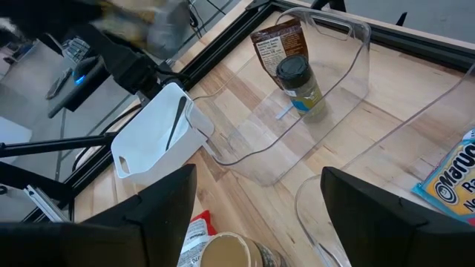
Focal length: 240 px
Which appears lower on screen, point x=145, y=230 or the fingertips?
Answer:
point x=145, y=230
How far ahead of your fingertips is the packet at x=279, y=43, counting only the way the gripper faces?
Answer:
roughly 0.297 metres
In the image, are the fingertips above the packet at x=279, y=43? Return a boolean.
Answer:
false
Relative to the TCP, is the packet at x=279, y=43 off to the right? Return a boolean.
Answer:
true
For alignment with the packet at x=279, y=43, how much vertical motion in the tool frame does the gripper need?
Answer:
up by 0.057 metres
